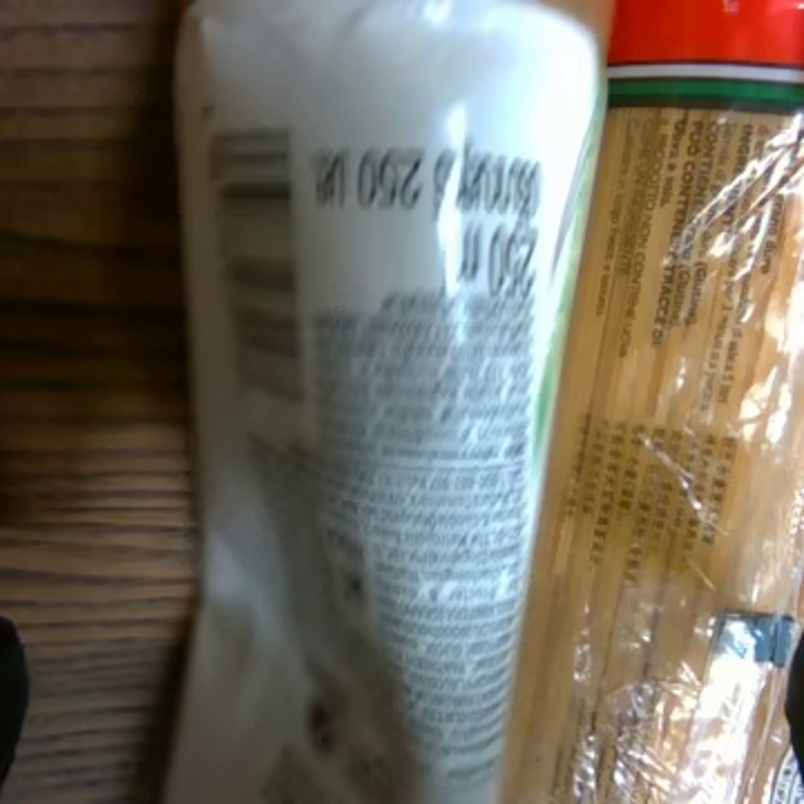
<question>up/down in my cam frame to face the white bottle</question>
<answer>Up</answer>
